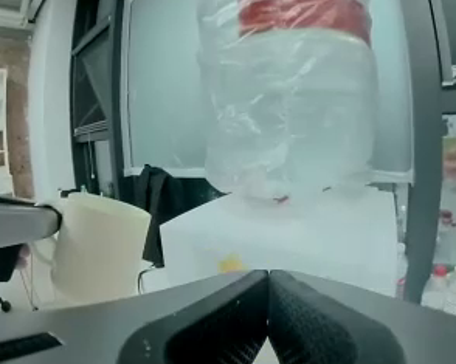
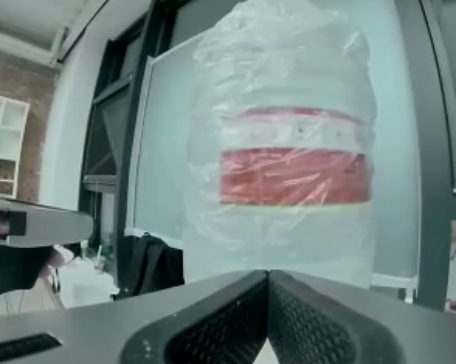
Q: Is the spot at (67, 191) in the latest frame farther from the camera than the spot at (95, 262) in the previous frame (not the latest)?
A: Yes
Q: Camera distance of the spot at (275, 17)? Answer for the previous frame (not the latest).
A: 8.2 in
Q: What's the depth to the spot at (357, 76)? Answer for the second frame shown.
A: 8.8 in
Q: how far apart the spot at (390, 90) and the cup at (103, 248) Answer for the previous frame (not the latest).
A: 31.6 in
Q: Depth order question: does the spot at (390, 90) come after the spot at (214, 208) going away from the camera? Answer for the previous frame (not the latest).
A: Yes
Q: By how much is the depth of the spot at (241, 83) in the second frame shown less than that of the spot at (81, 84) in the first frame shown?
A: 66.4 in
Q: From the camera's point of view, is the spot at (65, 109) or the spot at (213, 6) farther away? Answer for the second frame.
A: The spot at (65, 109)
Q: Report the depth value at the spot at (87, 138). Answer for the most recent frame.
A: 85.6 in
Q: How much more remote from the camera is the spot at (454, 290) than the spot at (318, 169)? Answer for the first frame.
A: 7.0 in
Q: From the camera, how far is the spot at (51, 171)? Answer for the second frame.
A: 81.0 in
